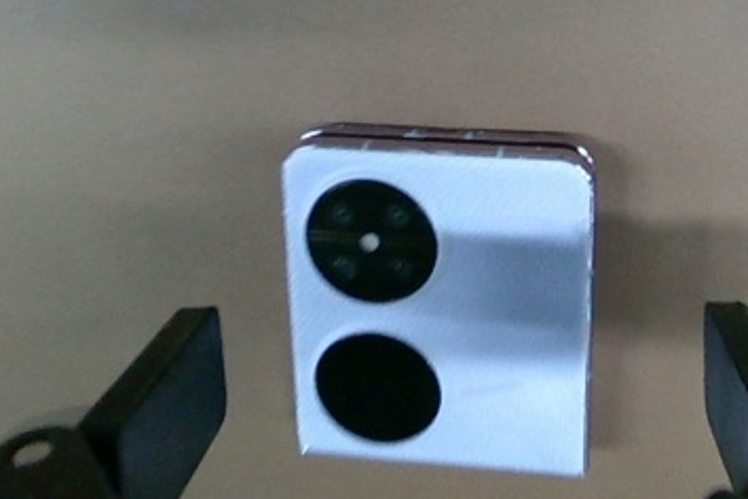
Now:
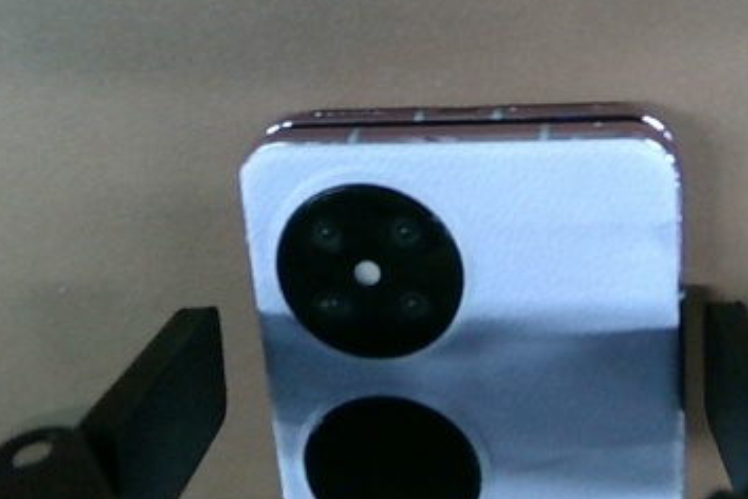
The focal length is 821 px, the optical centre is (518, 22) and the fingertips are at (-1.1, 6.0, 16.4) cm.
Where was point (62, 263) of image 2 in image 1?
[126, 192]
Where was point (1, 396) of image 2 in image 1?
[69, 288]
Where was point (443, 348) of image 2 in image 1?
[419, 302]
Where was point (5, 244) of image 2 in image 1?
[82, 173]
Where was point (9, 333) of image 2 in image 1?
[80, 240]
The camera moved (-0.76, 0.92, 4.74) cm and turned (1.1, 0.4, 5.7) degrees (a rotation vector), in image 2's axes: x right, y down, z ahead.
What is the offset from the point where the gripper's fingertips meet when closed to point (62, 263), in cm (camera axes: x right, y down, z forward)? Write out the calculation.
Match in image 1: (126, 192)
Lens distortion: small
Corrected for the turn = (126, 192) rotated by (-1.1, -0.4, -5.7) degrees = (137, 248)
Disparity in x = 137 - 62 = 75 px
Pixels from centre = 137 - 518 = -381 px
Depth = (focal length * move right - pixels from centre * move ahead) / disparity = (821 * (-0.76) - (-381) * 4.74) / 75 = (-623.96 - (-1805.94)) / 75 = 1181.98 / 75 = 15.8 cm
Right of the camera = (x - centre x) * depth / focal length = (62 - 518) * 15.8 / 821 = -8.8 cm
Down from the camera = (y - centre y) * depth / focal length = (263 - 22) * 15.8 / 821 = 4.6 cm
From the fingertips = (right, down, depth) - fingertips = (-8.8, 4.6, 15.8) - (-1.1, 6.0, 16.4) = (-7.7, -1.4, -0.6) cm
If I closed now, would that point be between the fingertips? no
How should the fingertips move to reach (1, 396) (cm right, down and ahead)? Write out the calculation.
Match in image 1: (69, 288)
Lens distortion: small
Corrected for the turn = (69, 288) rotated by (-1.1, -0.4, -5.7) degrees = (88, 351)
Disparity in x = 88 - 1 = 87 px
Pixels from centre = 88 - 518 = -430 px
Depth = (focal length * move right - pixels from centre * move ahead) / disparity = (821 * (-0.76) - (-430) * 4.74) / 87 = (-623.96 - (-2038.2)) / 87 = 1414.24 / 87 = 16.3 cm
Right of the camera ~ -10.4 cm
Down from the camera ~ 7.5 cm
From the fingertips = (right, down, depth) - fingertips = (-10.4, 7.5, 16.3) - (-1.1, 6.0, 16.4) = (-9.3, 1.5, -0.1) cm
If I closed now, would that point be between the fingertips? no
